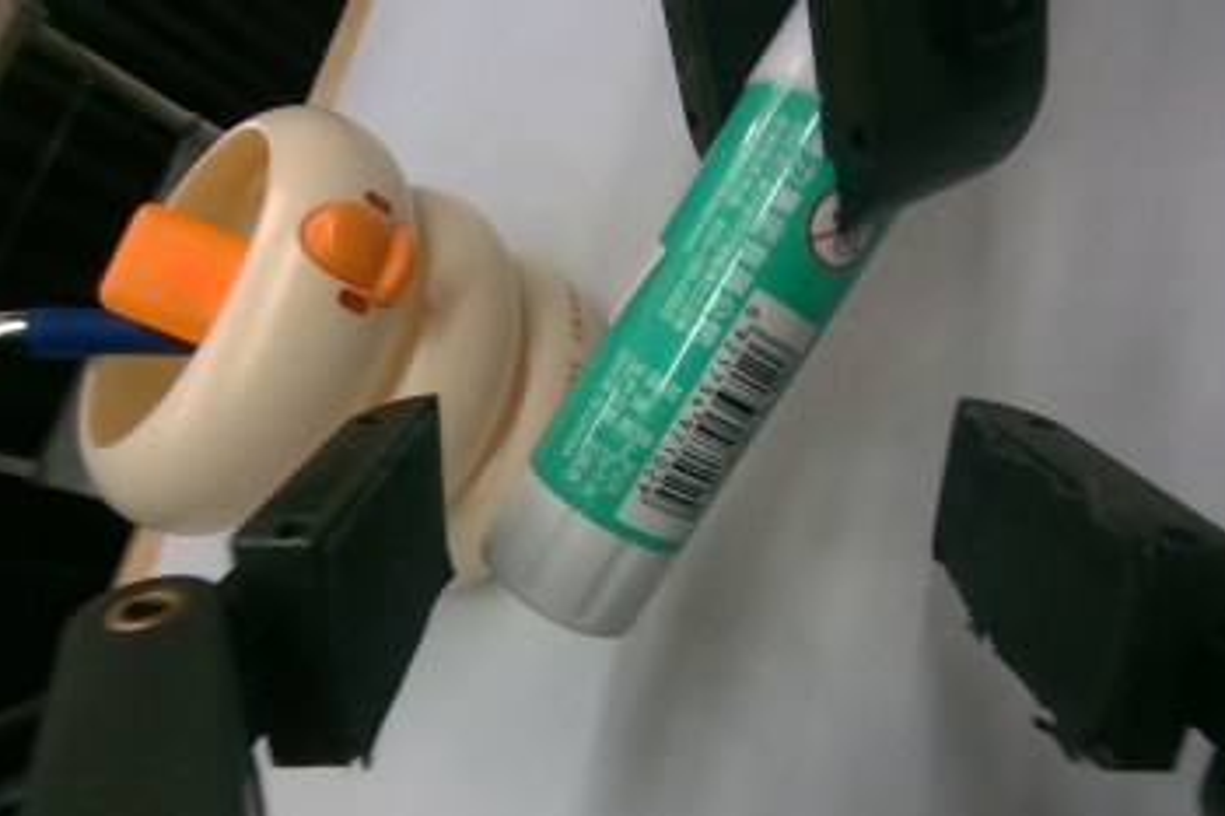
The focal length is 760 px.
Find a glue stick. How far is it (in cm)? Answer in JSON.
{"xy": [701, 348], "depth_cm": 9.2}
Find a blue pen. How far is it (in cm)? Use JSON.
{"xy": [54, 330], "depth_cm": 17.6}
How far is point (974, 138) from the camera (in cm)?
8.2
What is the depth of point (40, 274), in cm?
155.8
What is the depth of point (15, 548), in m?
1.368
